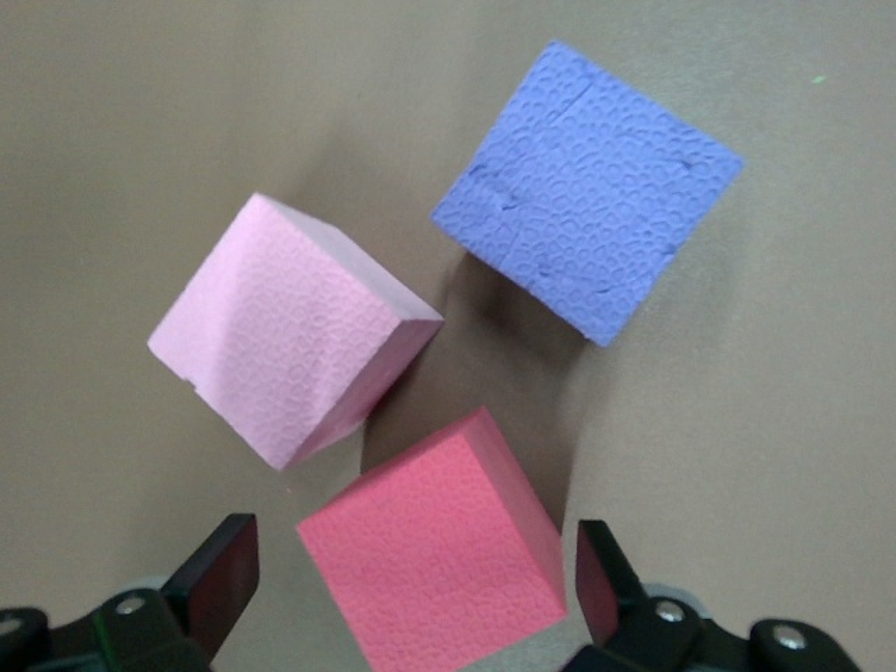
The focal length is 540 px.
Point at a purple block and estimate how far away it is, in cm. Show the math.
Pixel: (588, 189)
Opposite edges: (515, 282), (650, 99)
Size in the image = √((650 − 515)² + (282 − 99)²) = 227 px
Physical size ≈ 5.9 cm
Distance = focal length × physical size / size in the image = 540 × 5.9 / 227 = 14.0 cm
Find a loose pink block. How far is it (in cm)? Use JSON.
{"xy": [287, 329], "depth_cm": 15.9}
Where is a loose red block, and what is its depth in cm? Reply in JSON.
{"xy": [433, 562], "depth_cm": 15.6}
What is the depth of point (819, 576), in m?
0.19
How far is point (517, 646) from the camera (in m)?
0.21
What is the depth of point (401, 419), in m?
0.22
